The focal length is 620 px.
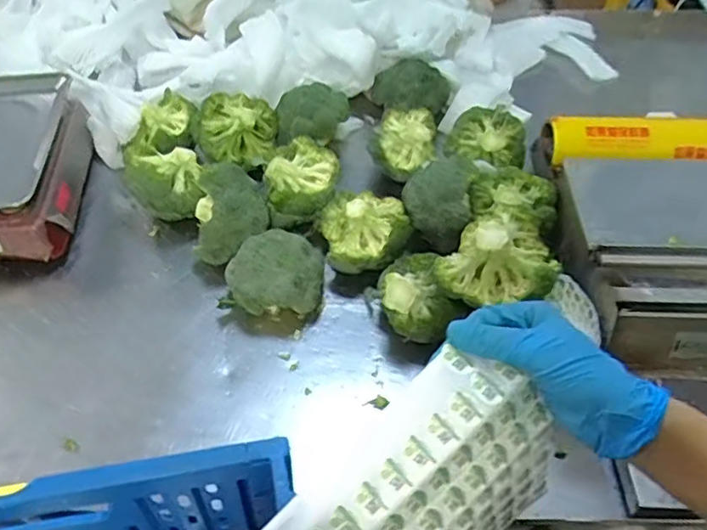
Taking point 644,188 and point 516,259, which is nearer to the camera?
point 516,259

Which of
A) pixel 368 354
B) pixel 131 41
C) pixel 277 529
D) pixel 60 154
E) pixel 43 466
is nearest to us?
pixel 277 529

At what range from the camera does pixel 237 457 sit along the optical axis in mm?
461

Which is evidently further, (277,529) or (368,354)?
(368,354)

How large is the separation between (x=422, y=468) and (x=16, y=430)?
1.783 feet

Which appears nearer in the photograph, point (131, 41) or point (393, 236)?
point (393, 236)

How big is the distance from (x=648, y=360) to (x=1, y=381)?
77.6 cm

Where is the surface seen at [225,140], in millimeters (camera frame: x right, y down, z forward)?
(-198, -193, 968)

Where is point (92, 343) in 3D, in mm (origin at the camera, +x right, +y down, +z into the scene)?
(-339, 102, 809)

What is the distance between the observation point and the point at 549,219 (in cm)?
87.0

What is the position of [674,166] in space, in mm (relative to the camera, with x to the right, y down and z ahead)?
(456, -140, 888)

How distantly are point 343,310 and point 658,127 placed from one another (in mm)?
539

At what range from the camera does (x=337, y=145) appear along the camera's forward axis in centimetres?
112.5

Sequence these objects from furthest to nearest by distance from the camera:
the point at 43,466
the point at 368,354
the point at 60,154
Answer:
the point at 60,154 > the point at 368,354 > the point at 43,466

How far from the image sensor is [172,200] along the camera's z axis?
2.901 ft

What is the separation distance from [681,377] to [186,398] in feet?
1.882

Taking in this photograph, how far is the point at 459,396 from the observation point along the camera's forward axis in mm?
411

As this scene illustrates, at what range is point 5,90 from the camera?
40.65 inches

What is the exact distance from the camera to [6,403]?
747mm

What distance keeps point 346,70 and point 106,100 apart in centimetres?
41.4

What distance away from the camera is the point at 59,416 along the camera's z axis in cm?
72.8

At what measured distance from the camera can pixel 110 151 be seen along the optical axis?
3.510 feet

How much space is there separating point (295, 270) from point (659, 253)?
445mm
